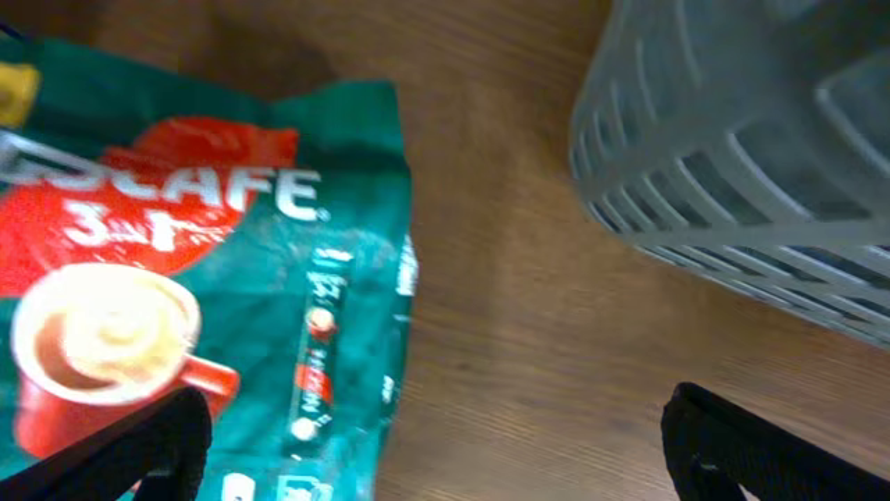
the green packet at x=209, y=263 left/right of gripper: left
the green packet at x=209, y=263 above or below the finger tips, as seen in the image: above
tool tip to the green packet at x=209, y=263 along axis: 0.08 m
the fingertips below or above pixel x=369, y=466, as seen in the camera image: above
